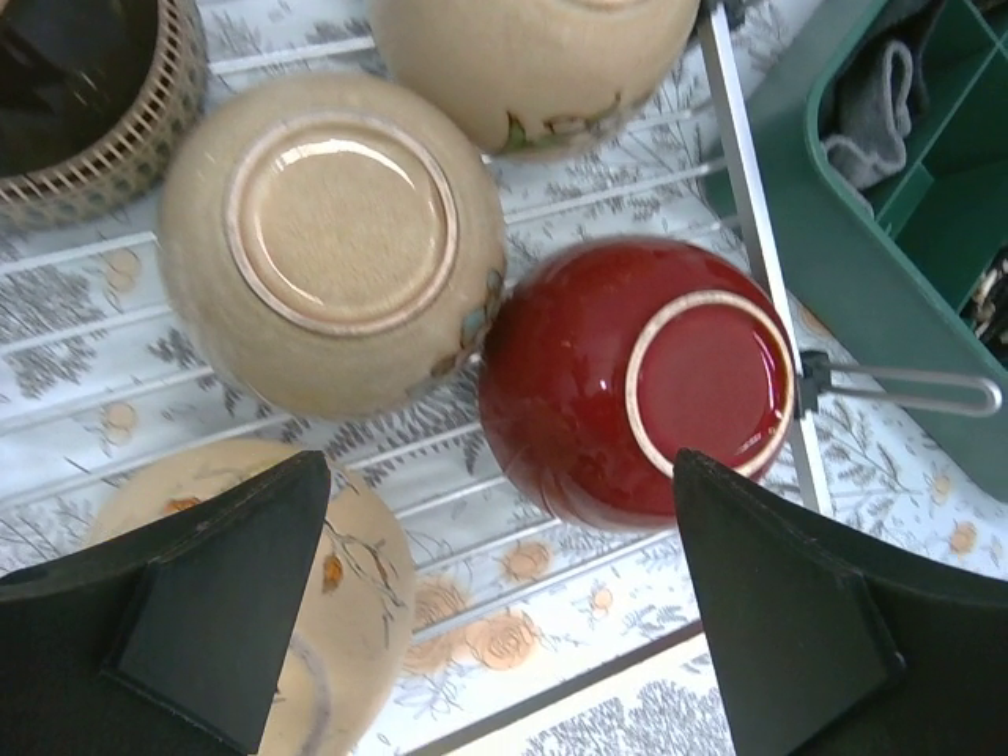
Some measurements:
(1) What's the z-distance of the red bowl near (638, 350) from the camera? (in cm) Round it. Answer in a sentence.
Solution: Looking through the camera, the red bowl near (638, 350) is about 18 cm away.
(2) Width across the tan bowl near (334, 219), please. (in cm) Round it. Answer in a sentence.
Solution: The tan bowl near (334, 219) is approximately 9 cm in width.
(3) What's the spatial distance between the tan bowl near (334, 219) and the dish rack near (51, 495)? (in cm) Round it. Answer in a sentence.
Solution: The distance of the tan bowl near (334, 219) from the dish rack near (51, 495) is about 17 cm.
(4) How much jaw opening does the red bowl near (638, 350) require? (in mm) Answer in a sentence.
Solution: The real-world width of the red bowl near (638, 350) is close to 106 mm.
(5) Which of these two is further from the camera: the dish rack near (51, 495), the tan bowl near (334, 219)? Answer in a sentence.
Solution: Of the pair the dish rack near (51, 495) and the tan bowl near (334, 219), the one farther out is the dish rack.
